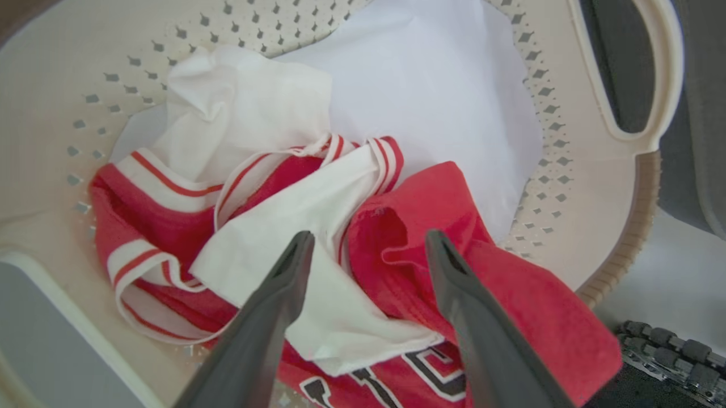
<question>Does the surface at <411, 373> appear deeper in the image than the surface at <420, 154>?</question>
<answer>No.</answer>
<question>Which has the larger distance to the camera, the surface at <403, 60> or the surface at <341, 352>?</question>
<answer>The surface at <403, 60>.</answer>
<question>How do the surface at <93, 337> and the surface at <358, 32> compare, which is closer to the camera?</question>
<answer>The surface at <93, 337>.</answer>
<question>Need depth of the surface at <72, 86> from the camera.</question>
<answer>About 11.5 centimetres.</answer>
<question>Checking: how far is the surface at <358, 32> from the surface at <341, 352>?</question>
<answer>About 21.0 centimetres.</answer>
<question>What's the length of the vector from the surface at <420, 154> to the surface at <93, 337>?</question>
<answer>About 21.5 centimetres.</answer>
